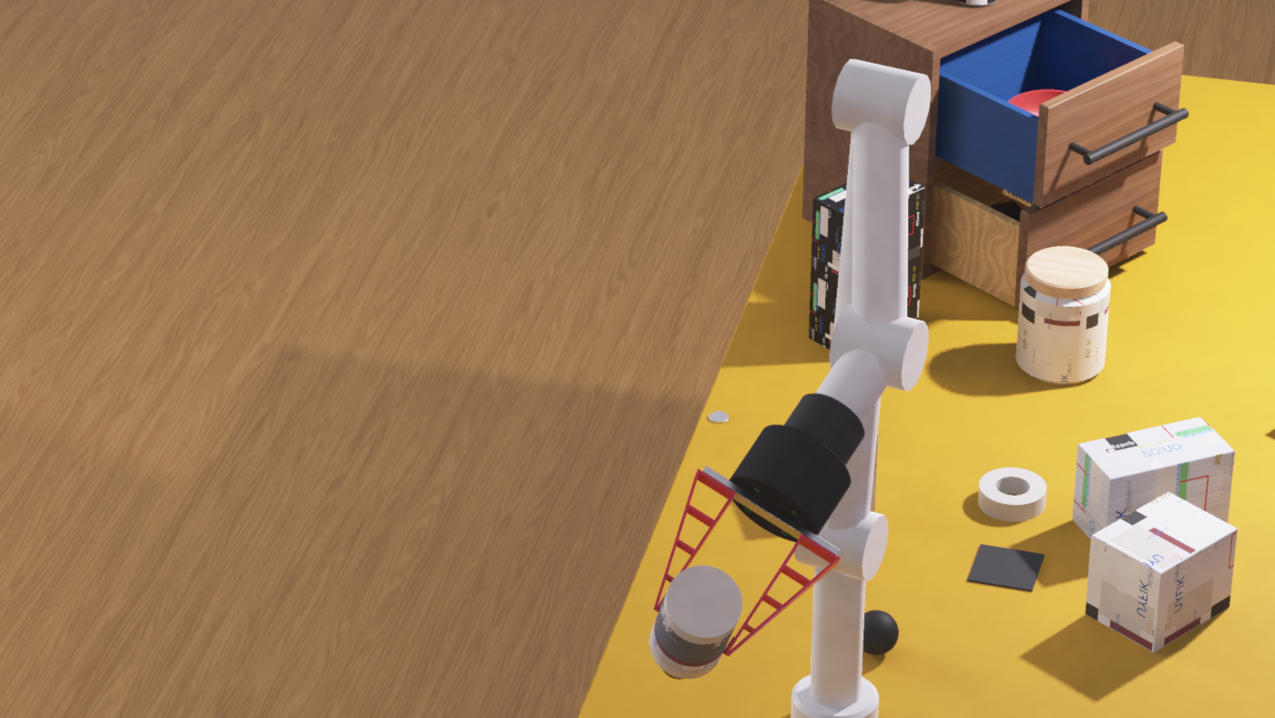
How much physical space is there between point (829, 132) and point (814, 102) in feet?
0.113

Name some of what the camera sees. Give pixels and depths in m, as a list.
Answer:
- ball (879, 632): 3.411 m

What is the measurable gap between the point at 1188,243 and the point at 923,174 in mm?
320

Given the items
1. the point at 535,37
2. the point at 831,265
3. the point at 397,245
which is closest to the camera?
the point at 831,265

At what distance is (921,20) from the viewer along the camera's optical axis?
3914 mm

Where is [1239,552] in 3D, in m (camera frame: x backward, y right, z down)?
(-3.574, 0.552, 0.178)

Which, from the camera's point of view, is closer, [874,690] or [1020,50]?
[874,690]

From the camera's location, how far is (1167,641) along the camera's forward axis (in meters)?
3.448

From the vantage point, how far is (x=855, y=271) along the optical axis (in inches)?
120.92

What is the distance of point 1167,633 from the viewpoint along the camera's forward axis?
135.52 inches

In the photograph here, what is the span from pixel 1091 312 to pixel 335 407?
1.830m

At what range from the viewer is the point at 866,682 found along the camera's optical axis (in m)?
3.343

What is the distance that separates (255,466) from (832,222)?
165.1 centimetres

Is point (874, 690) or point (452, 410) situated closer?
point (874, 690)

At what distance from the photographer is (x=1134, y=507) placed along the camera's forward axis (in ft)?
11.657

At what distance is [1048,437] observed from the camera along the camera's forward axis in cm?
373.8

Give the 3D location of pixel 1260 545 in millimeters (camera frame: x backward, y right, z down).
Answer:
(-3585, 573, 171)

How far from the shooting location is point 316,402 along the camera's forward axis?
540.2 cm
